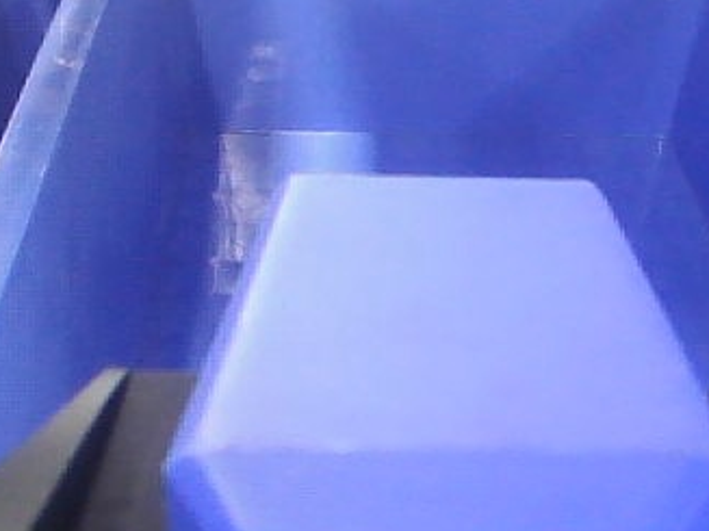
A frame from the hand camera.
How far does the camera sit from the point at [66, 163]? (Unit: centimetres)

39 cm

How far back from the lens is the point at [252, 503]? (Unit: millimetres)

71 mm

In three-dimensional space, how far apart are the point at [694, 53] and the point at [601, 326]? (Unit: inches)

23 in

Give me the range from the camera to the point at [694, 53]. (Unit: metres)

0.63 m

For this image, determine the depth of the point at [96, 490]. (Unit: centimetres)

10 cm

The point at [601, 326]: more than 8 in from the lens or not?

nope

